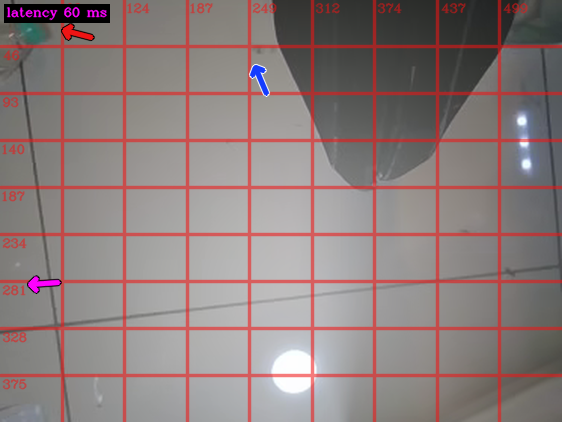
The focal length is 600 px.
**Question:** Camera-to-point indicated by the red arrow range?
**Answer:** About 63.6 centimeters from the camera.

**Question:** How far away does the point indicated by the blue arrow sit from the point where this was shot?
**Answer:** 64.4 centimeters.

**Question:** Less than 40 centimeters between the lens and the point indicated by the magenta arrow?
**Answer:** No

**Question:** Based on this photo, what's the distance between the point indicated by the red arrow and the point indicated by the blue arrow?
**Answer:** approx 19.7 centimeters

